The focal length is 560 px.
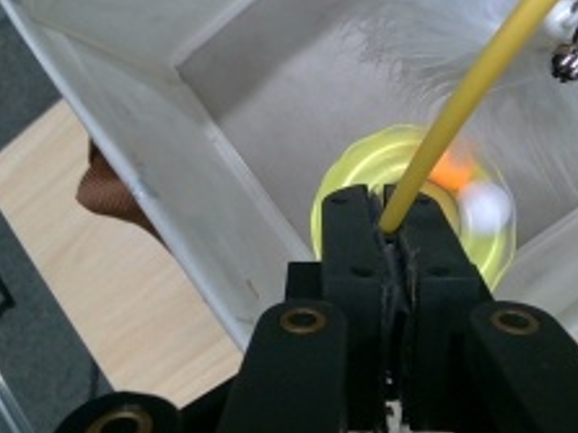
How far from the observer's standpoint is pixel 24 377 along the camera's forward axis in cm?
118.5

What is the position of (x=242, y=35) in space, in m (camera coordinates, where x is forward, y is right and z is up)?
(0.421, -0.034, 0.136)

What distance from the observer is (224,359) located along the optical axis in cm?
43.1

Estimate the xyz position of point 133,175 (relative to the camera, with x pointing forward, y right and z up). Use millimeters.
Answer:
(239, -64, 17)

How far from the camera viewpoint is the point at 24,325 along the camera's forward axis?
46.59 inches

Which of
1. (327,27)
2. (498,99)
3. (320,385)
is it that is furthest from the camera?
(327,27)

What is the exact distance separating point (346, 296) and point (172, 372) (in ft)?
1.26

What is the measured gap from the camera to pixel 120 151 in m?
0.24

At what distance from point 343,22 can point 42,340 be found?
1.02 m

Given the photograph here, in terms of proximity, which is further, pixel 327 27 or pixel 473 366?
pixel 327 27

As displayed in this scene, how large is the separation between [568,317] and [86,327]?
37.4 cm

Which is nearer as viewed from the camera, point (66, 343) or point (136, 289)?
point (136, 289)

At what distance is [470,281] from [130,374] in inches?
16.19

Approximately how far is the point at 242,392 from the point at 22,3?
0.26 meters

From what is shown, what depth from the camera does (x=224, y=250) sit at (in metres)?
0.27

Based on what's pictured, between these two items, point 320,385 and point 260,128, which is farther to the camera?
point 260,128

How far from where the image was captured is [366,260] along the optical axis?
9.2cm

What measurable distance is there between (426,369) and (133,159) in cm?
19.2

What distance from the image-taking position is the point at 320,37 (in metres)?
0.41

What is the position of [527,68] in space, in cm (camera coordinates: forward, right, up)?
(36.8, 16.2, 10.0)

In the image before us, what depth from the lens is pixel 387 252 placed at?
107mm

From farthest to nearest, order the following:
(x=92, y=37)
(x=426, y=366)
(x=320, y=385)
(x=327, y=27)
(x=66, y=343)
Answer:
(x=66, y=343), (x=327, y=27), (x=92, y=37), (x=426, y=366), (x=320, y=385)

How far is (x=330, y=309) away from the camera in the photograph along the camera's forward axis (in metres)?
0.08
